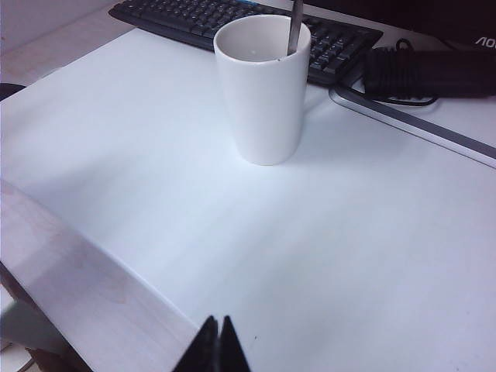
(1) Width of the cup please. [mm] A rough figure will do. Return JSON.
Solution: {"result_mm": 73}
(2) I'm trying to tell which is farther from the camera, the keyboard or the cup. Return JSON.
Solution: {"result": "keyboard"}
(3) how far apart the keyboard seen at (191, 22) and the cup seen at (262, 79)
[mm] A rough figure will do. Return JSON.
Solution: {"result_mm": 316}
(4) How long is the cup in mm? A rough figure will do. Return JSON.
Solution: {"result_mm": 142}
